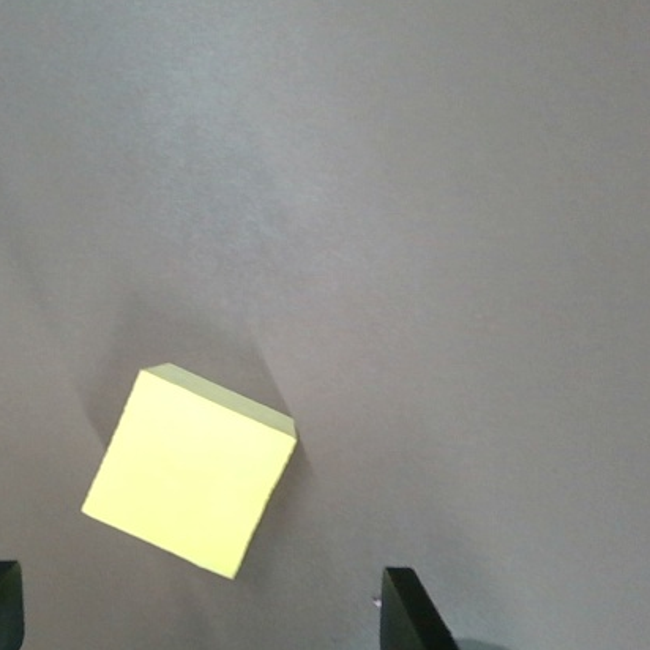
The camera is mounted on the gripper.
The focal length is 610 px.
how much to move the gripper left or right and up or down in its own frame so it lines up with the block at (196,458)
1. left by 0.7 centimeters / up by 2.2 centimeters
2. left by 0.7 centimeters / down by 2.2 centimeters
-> 1
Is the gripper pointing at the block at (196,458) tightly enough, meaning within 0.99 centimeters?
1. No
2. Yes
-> 1
